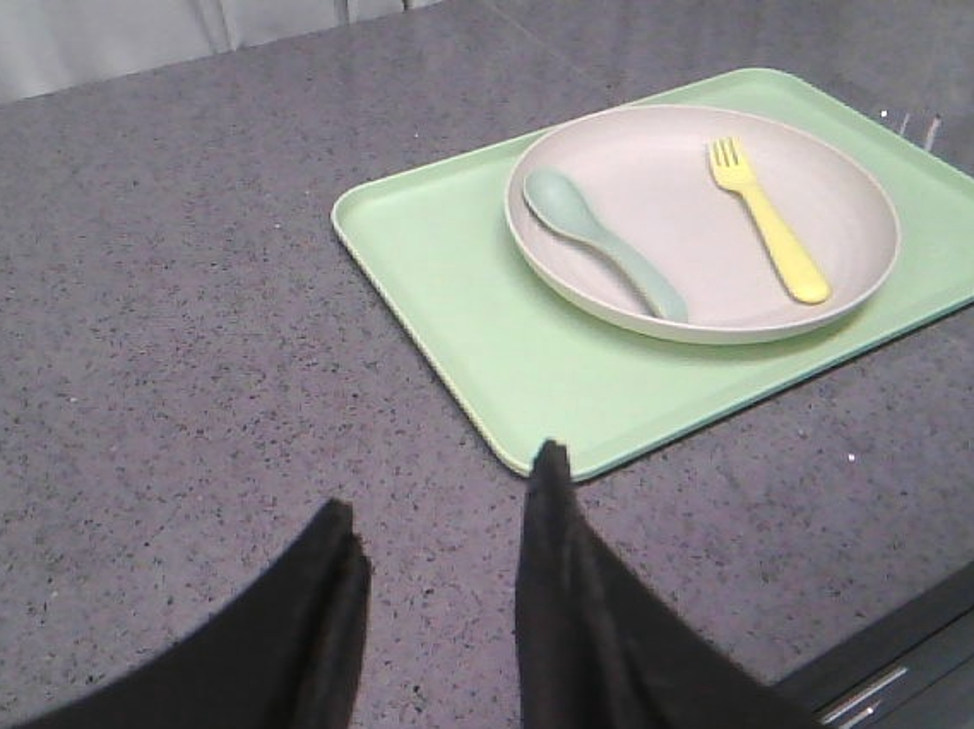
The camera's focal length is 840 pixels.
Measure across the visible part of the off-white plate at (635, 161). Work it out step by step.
True span ≈ 22.0 cm
Edges: (508, 197), (896, 253)
Span in pixels = √((896 − 508)² + (253 − 197)²) = 392 px
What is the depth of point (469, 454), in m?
0.405
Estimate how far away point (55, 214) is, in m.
0.556
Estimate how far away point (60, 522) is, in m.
0.386
